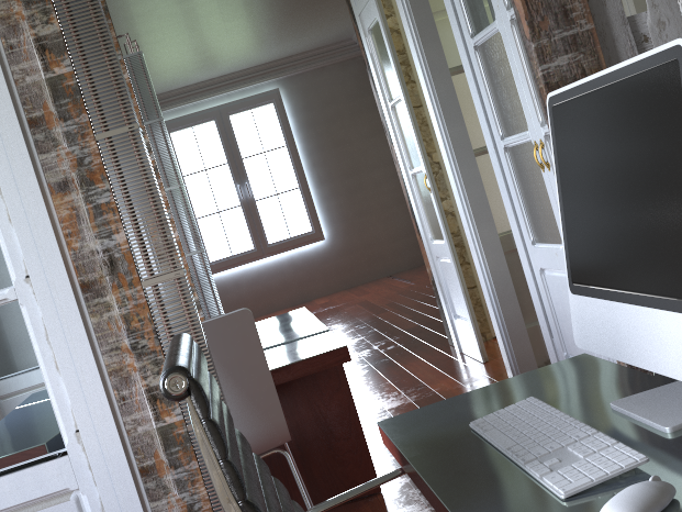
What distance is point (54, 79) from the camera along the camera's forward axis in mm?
2509

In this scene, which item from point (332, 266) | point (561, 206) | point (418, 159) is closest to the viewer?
point (561, 206)

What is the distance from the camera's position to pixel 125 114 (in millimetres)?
2509

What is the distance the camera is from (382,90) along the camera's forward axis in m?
5.99

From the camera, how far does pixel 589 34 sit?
2.59 metres

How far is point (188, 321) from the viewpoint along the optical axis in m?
2.54

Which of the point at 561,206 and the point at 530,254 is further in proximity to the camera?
the point at 530,254

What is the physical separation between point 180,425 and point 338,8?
26.2 feet

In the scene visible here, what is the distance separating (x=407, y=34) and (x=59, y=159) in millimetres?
2759

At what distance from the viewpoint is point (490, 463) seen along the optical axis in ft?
4.54

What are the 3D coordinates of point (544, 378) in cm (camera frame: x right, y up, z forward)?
(37, -22, 177)

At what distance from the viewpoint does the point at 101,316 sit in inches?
99.9

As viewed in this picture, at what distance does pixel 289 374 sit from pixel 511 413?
6.02ft

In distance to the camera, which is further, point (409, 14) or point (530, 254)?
point (409, 14)

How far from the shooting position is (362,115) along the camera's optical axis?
1238 centimetres

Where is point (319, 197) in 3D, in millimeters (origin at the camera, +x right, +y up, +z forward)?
(-279, 747, 12333)

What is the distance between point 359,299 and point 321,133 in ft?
8.53

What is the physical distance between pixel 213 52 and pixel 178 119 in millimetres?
1903

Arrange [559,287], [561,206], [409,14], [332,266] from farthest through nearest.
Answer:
[332,266] > [409,14] > [559,287] > [561,206]

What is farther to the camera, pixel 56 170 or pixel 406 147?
pixel 406 147

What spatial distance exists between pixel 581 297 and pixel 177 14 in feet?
23.2

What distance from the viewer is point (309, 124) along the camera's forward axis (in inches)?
484

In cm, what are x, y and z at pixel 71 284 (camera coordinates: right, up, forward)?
(-71, -7, 255)
